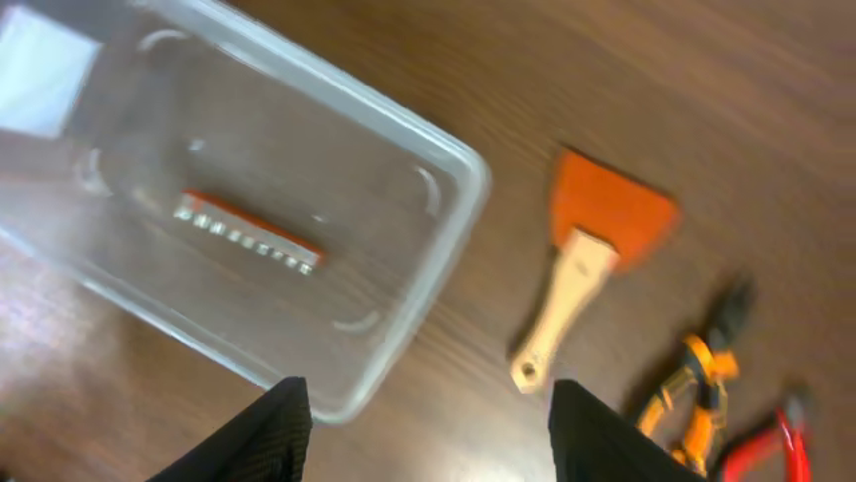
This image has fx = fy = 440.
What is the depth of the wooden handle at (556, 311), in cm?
33.9
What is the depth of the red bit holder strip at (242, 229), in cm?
36.7
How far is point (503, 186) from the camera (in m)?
0.345
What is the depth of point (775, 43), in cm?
32.6
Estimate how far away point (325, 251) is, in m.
0.356
